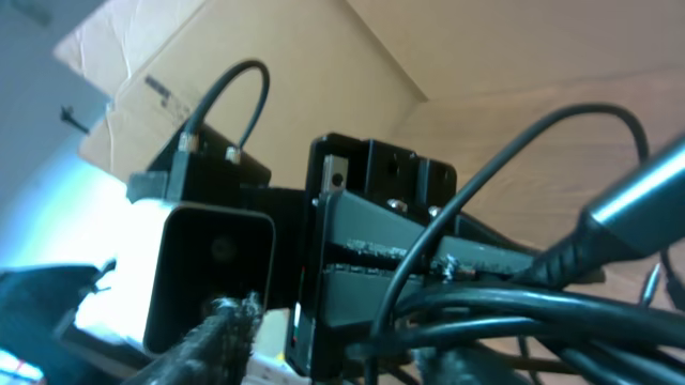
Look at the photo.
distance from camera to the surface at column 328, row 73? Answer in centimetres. About 109.5 cm
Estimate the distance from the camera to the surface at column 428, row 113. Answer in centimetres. About 110.5 cm
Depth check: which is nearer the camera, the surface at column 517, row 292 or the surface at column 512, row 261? The surface at column 517, row 292
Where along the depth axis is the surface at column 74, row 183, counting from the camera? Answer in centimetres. About 347.4 cm
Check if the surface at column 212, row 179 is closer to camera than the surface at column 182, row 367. No
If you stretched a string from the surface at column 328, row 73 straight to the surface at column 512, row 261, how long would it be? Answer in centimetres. About 108.1 cm
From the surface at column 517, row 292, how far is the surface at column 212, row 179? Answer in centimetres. About 9.1 cm
